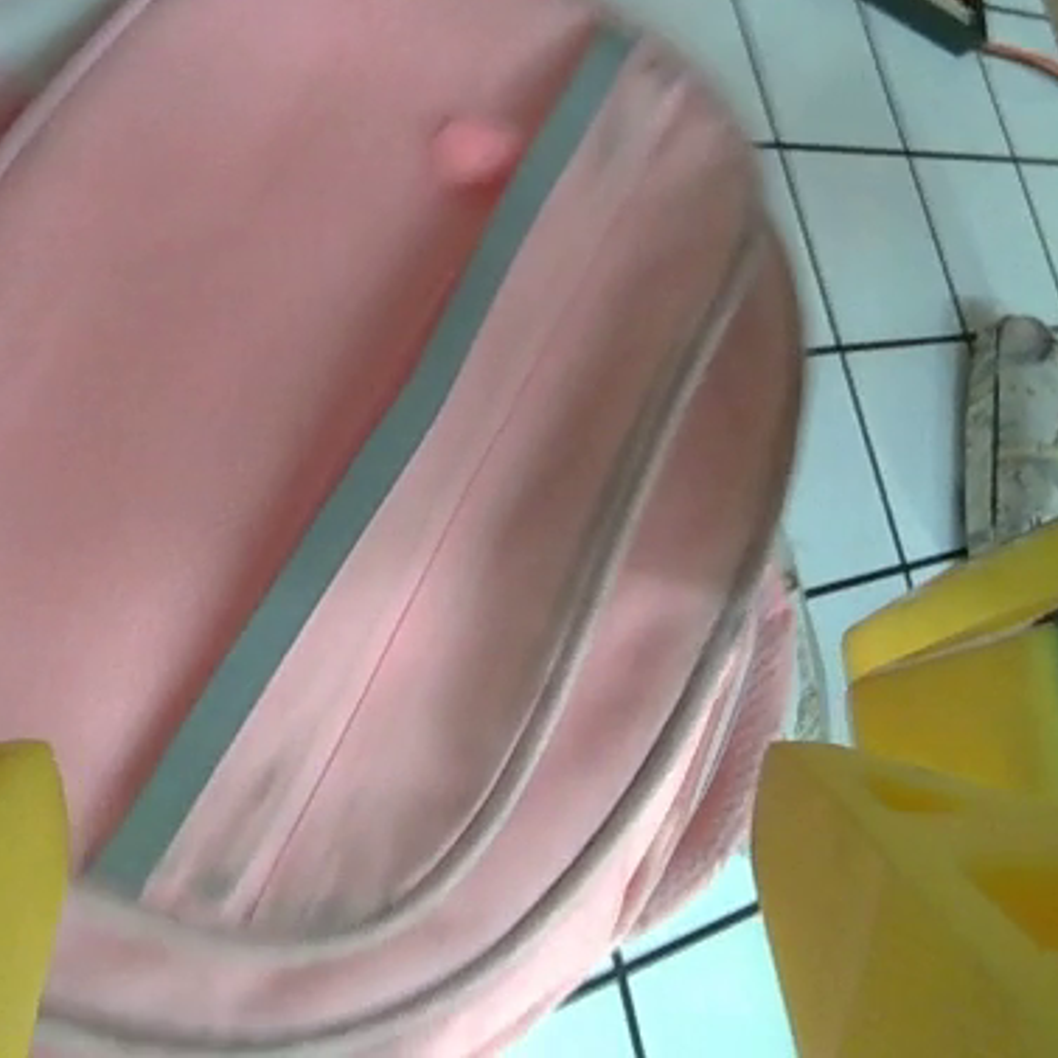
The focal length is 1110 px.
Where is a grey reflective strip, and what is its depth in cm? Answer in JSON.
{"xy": [209, 733], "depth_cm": 20.2}
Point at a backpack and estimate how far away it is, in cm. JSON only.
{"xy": [127, 298], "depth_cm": 22.6}
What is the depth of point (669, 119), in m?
0.27
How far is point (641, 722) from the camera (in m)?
0.23
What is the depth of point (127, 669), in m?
0.20
